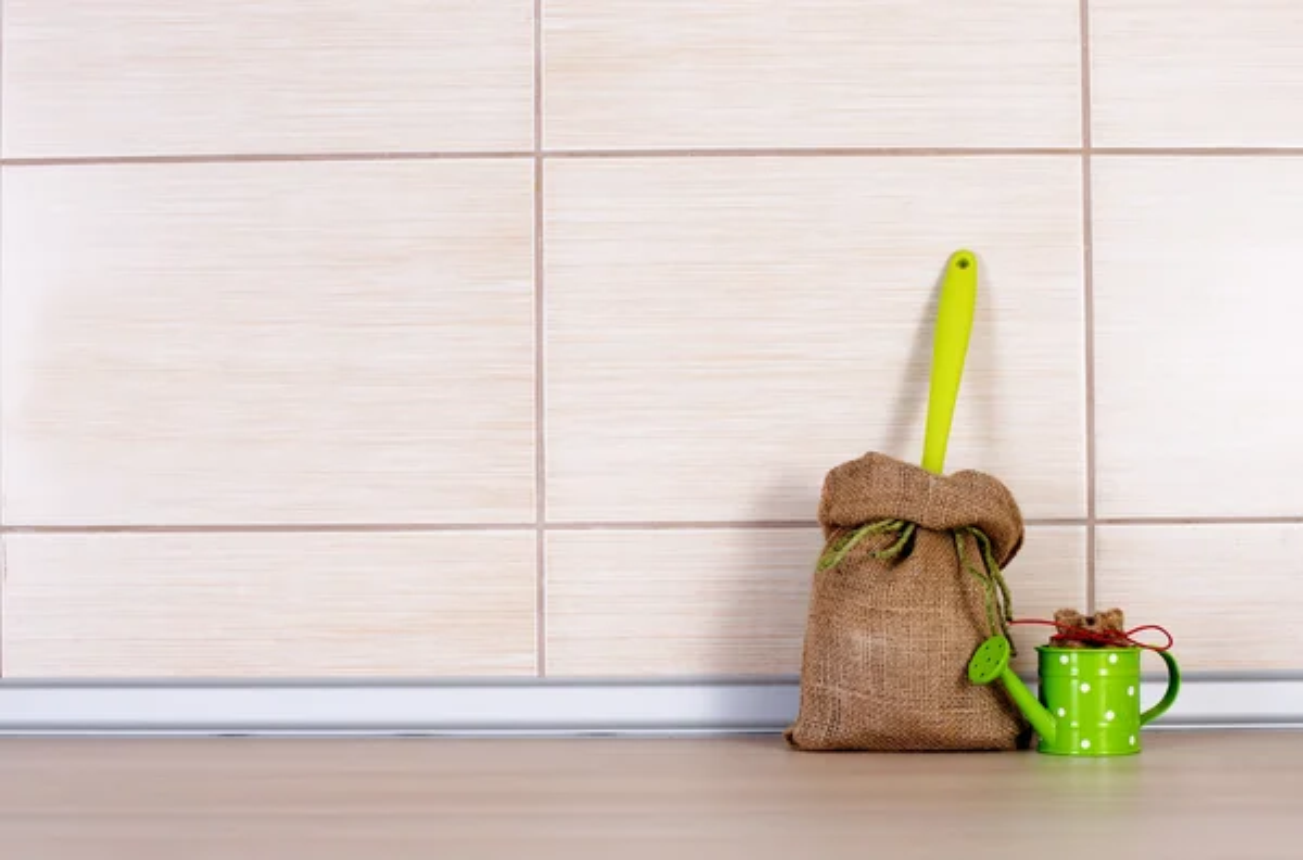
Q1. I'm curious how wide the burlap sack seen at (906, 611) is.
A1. approx. 0.11 meters

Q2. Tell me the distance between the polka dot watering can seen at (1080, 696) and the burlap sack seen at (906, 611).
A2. approx. 0.11 meters

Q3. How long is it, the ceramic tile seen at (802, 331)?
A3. approx. 0.33 meters

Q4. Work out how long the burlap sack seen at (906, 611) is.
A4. approx. 0.16 meters

